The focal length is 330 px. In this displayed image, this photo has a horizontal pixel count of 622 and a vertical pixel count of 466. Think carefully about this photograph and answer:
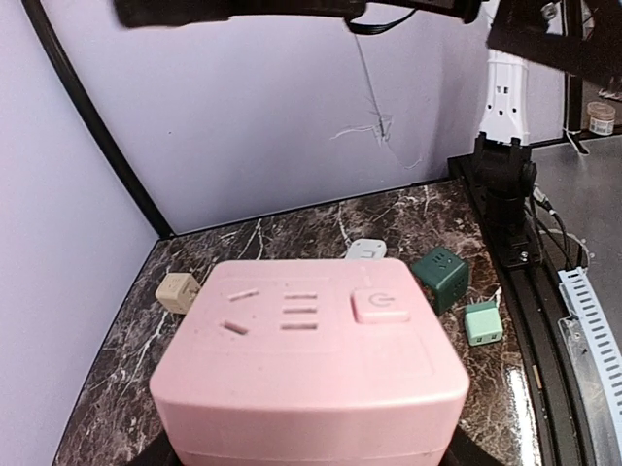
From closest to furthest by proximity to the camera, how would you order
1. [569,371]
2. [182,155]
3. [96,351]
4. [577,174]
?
[569,371] → [577,174] → [96,351] → [182,155]

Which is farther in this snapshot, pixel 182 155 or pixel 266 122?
pixel 182 155

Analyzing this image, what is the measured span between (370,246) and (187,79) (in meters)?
0.483

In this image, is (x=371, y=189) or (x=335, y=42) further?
(x=371, y=189)

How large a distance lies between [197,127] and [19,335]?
549mm

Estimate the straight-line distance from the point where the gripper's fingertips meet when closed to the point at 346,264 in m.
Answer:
0.047

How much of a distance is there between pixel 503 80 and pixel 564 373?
1.156ft

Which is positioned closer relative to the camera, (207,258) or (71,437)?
(71,437)

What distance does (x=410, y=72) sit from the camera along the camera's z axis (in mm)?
539

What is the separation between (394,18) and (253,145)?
37.9 cm

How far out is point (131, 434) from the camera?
1.284 feet

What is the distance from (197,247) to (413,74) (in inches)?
22.16

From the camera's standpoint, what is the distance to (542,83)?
496mm

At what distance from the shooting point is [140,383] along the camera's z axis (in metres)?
0.462

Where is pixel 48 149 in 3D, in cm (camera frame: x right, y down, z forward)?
(-53.4, -17.9, 54.1)

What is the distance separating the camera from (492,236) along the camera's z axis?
44.0 centimetres

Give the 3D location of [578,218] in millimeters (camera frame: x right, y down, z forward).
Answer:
(434, -24, 401)

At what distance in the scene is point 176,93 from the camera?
0.620 meters

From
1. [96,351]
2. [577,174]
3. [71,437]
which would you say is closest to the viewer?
[71,437]

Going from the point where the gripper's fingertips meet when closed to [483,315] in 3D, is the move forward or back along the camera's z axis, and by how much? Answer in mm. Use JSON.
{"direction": "forward", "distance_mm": 249}

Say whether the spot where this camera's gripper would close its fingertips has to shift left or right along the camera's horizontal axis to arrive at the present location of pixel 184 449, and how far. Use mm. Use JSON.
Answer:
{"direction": "left", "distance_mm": 26}

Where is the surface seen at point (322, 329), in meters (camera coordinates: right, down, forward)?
(0.004, 0.020, 0.069)

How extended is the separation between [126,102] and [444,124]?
0.683 m

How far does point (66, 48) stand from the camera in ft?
1.805

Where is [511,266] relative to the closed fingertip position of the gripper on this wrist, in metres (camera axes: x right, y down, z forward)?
(0.280, -0.010, 0.299)

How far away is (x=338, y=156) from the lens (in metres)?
0.674

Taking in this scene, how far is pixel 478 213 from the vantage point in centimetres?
49.4
